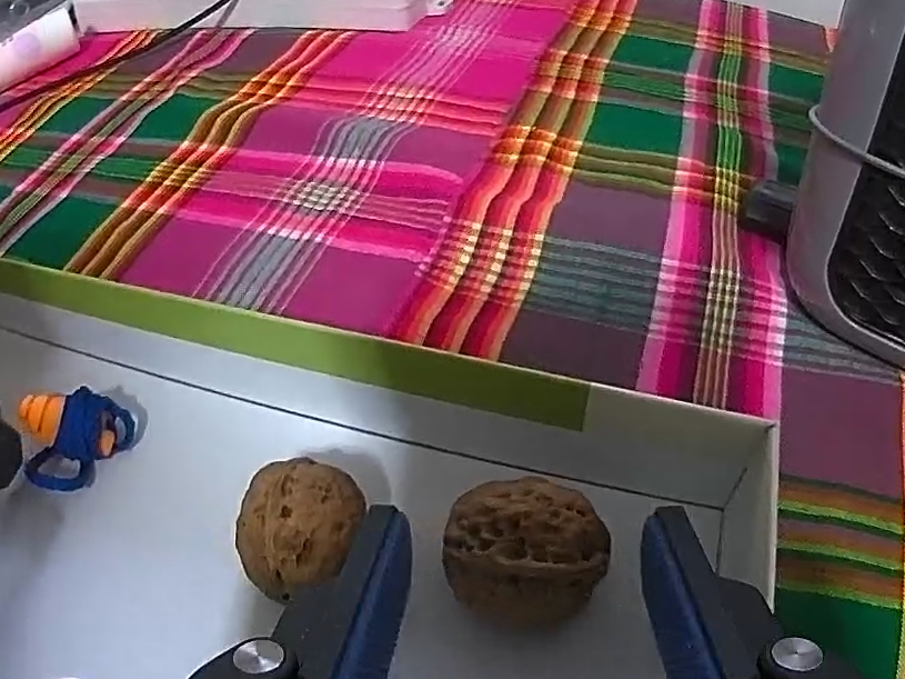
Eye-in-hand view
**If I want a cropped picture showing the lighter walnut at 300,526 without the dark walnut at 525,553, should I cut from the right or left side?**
Right.

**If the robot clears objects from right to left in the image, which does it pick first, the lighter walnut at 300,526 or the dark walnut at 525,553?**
The dark walnut.

